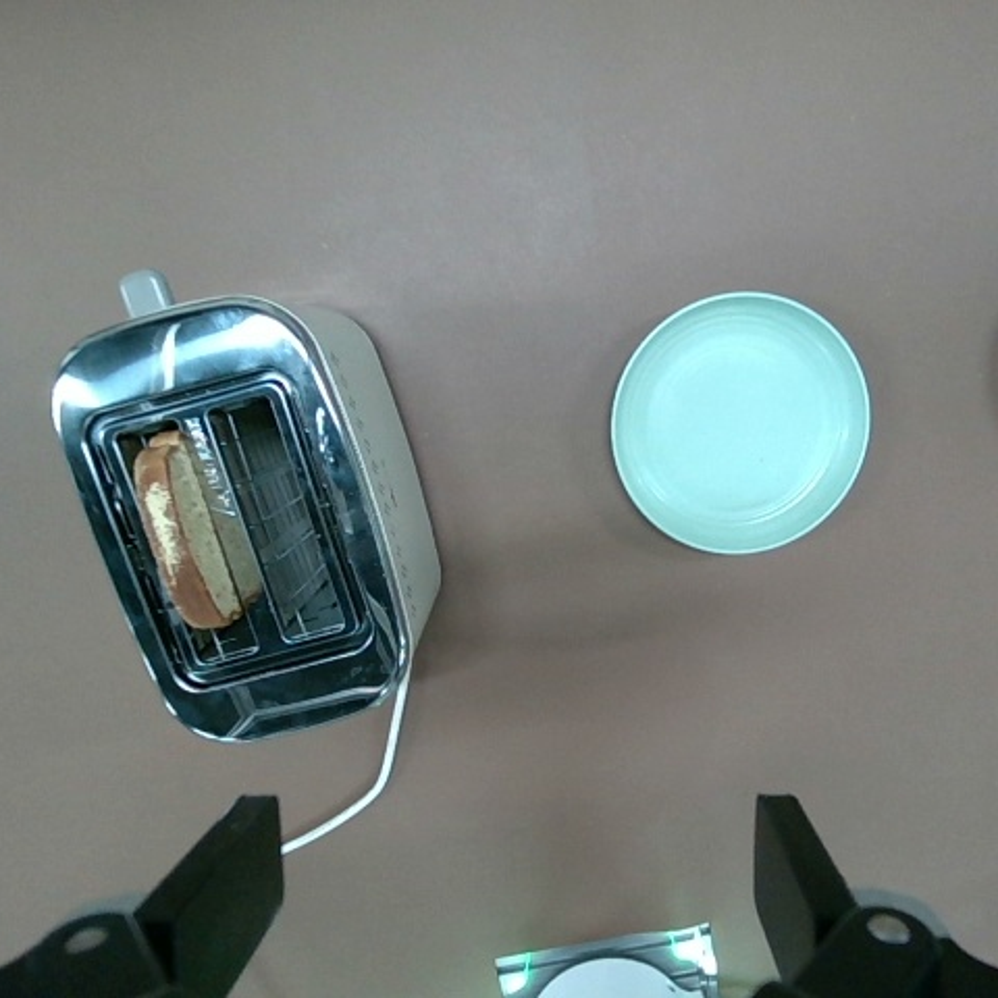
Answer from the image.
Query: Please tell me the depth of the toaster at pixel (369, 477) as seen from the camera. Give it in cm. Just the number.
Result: 45.7
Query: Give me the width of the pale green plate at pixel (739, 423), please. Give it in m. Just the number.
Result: 0.199
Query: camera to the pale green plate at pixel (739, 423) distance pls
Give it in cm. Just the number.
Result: 62.5
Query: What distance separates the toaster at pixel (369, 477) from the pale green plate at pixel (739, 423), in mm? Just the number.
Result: 300
